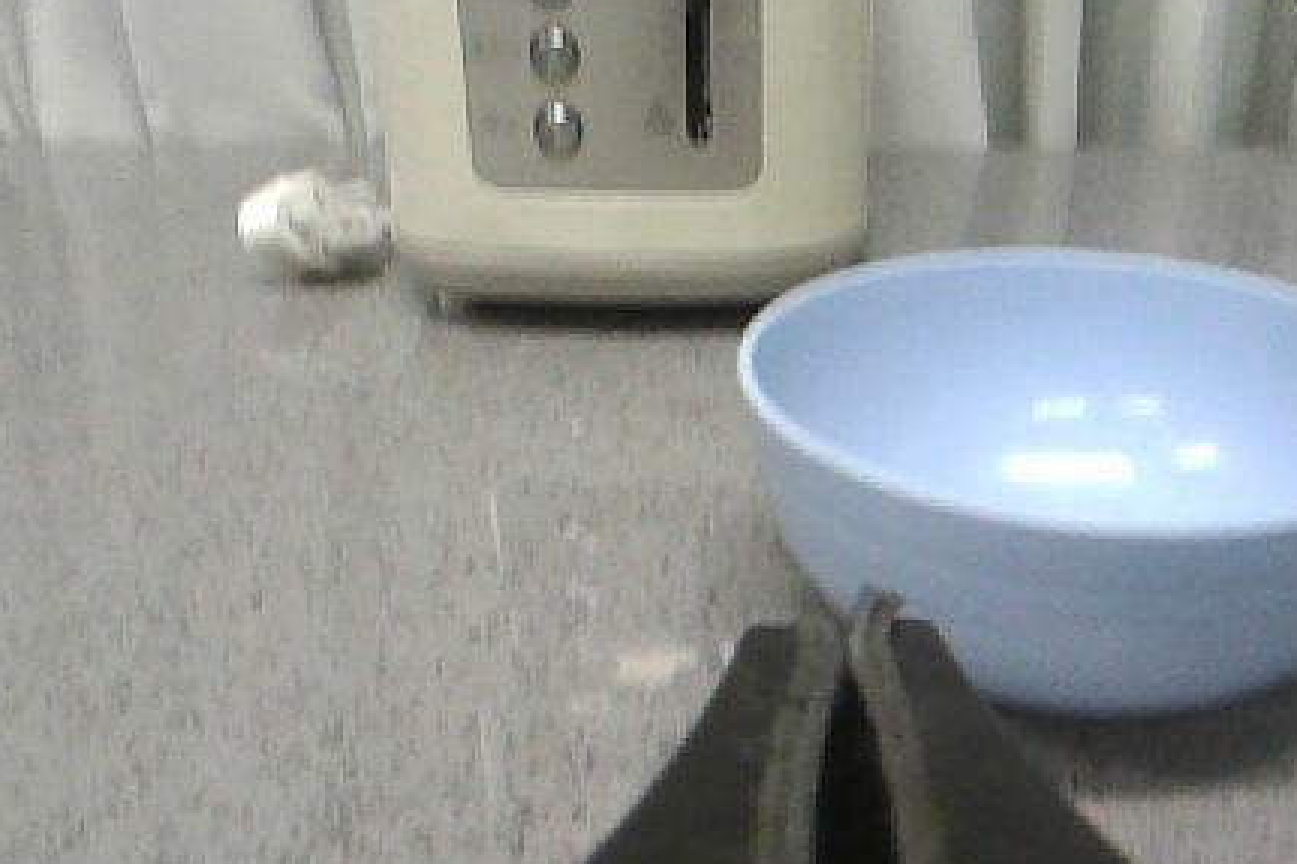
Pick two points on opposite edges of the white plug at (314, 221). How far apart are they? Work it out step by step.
Real size: about 3.3 cm
Edge pixels: (314, 173), (314, 275)
Apparent size = 275 - 173 = 102 px
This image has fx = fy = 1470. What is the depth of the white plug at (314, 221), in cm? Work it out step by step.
Distance from the camera = focal length * real size / apparent size = 1470 * 3.3 / 102 = 47.6 cm
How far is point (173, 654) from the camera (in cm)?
28.7
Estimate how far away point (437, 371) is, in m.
0.421
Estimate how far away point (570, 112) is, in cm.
41.8
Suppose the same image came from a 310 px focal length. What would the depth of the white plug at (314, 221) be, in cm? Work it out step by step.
Distance from the camera = focal length * real size / apparent size = 310 * 3.3 / 102 = 10.0 cm
